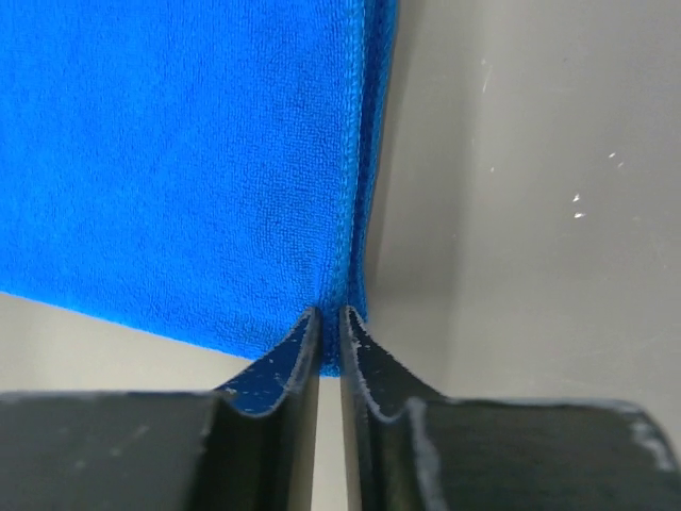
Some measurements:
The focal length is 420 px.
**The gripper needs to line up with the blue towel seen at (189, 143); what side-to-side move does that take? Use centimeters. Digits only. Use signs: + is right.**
-5.2

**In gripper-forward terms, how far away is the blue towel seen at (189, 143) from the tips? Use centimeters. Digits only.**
5.2

